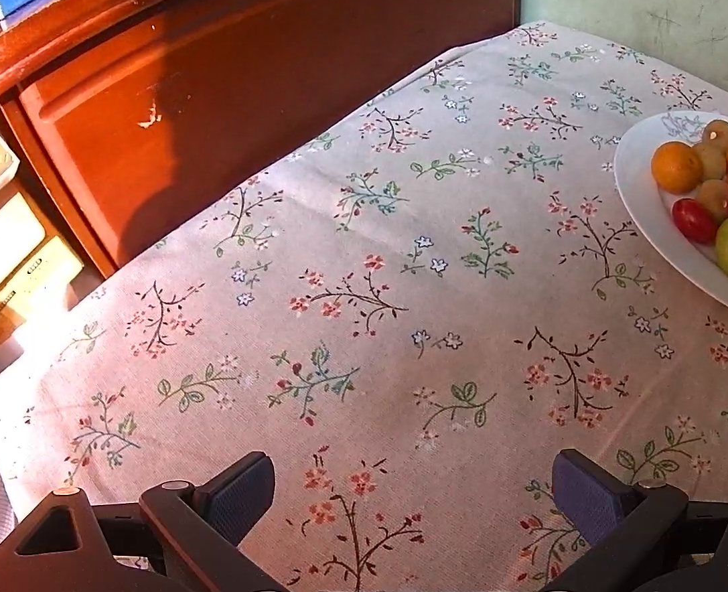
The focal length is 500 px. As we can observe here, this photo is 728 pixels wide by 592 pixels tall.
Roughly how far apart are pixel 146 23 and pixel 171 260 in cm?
14.5

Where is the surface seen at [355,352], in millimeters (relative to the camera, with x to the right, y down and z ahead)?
(-4, 26, 234)

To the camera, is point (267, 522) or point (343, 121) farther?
point (343, 121)

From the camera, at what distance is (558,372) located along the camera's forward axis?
0.21 m

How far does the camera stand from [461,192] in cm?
29.7

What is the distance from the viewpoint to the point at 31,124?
8.78 inches

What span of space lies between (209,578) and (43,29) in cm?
25.1

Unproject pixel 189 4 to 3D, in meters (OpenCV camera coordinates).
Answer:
(-0.104, -0.169, 0.241)

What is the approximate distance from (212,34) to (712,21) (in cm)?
39.3

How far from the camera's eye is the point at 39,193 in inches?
13.51

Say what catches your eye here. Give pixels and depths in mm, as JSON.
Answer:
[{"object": "cabinet", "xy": [254, 76], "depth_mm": 302}, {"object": "cloth", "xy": [414, 290], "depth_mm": 251}]

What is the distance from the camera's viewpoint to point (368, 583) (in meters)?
0.17

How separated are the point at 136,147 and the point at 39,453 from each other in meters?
0.18

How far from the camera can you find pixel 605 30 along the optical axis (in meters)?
0.40

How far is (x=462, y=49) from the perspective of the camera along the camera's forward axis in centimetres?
40.8

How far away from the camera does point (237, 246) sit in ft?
0.96

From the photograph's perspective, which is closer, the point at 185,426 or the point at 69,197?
the point at 185,426

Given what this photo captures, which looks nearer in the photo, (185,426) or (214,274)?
(185,426)
